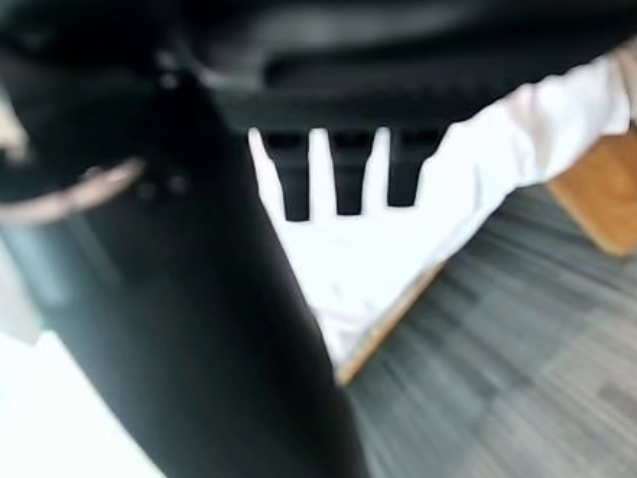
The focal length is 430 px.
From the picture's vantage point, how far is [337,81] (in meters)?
0.065

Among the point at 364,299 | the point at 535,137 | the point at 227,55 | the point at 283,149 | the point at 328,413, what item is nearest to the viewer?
the point at 227,55

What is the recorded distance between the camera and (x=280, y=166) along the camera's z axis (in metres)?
0.128

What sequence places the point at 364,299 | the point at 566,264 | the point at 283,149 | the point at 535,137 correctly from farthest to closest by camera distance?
the point at 566,264
the point at 364,299
the point at 535,137
the point at 283,149

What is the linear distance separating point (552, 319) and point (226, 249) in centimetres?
91.9

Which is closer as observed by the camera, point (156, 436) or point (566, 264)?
point (156, 436)

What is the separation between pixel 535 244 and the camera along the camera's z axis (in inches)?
37.93

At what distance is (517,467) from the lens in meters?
0.753

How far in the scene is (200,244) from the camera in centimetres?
6.2

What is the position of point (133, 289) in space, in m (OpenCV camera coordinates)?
(-0.024, 0.007, 0.060)

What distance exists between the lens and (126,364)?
64 millimetres

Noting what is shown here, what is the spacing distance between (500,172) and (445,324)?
598 millimetres

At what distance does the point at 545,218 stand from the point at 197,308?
1066mm

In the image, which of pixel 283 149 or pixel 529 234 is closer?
pixel 283 149

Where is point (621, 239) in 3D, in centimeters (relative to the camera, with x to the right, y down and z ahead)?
(53.6, 0.0, 73.5)

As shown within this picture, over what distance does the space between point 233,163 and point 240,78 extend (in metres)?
0.013

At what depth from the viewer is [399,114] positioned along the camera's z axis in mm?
83

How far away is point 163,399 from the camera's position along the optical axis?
0.220ft

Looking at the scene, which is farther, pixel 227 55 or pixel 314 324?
pixel 314 324

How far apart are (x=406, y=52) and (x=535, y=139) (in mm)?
552

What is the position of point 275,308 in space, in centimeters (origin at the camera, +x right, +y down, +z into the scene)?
(-0.7, 1.1, 7.1)

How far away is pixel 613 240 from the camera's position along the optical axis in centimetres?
73.1

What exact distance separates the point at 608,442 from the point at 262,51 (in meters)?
0.823
